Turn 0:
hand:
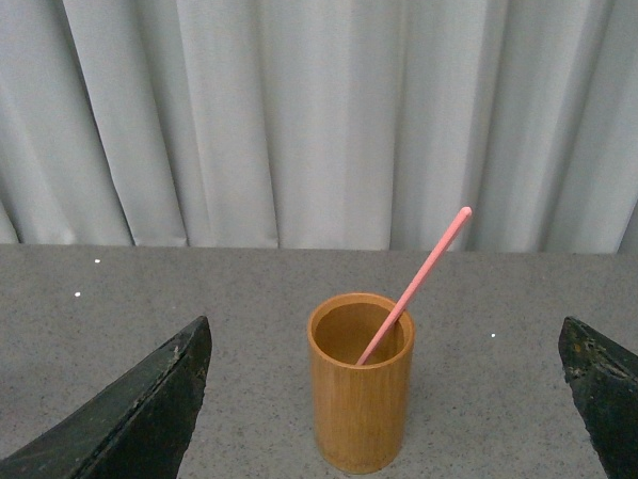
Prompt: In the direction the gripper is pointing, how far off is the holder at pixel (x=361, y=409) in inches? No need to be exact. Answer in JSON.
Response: {"answer_in": 5}

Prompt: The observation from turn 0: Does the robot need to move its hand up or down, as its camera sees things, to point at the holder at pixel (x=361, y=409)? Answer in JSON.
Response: {"answer": "down"}

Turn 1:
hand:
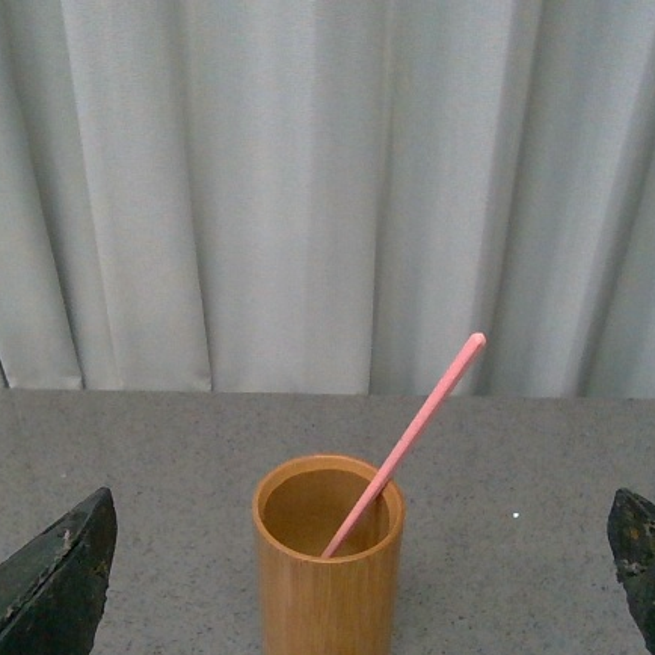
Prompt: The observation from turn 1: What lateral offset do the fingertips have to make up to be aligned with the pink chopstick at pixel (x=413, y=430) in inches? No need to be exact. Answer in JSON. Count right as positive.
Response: {"right_in": 2}

